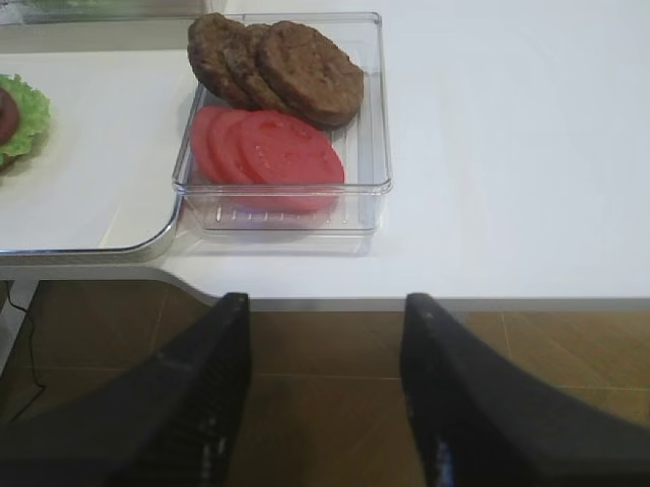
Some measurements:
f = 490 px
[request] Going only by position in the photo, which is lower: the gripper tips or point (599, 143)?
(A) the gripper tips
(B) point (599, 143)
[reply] A
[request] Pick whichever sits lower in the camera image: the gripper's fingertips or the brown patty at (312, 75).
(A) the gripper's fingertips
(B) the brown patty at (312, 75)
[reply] A
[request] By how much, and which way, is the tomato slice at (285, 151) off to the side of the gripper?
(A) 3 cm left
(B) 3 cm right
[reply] A
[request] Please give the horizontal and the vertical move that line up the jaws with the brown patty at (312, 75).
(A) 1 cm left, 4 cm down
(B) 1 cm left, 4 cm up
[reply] B
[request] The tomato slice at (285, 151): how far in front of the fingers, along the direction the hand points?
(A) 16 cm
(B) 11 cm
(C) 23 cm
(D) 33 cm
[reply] C
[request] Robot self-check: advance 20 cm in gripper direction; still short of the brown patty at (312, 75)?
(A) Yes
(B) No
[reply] A
